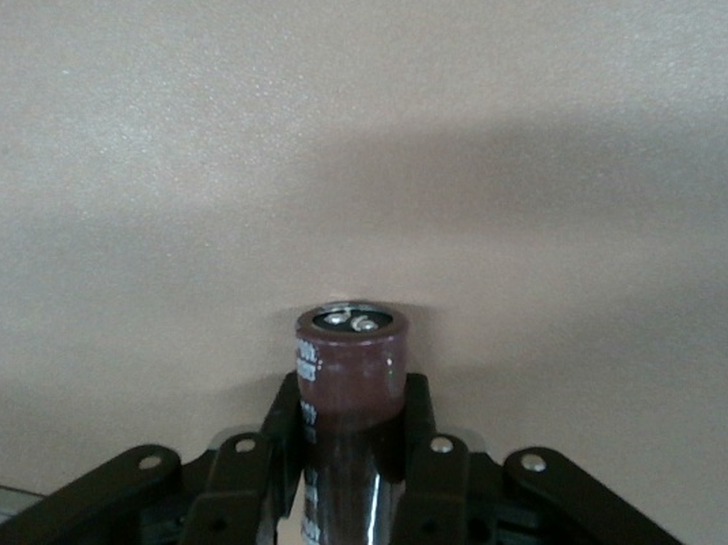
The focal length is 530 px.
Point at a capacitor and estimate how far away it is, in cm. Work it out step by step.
Pixel: (351, 344)
Edges: (304, 423), (400, 423)
Size in pixels = 400 - 304 = 96 px
Physical size ≈ 2.4 cm
Distance = focal length * physical size / size in pixels = 530 * 2.4 / 96 = 13.2 cm
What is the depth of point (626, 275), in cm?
15.0
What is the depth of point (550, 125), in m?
0.145
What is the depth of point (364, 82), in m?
0.144
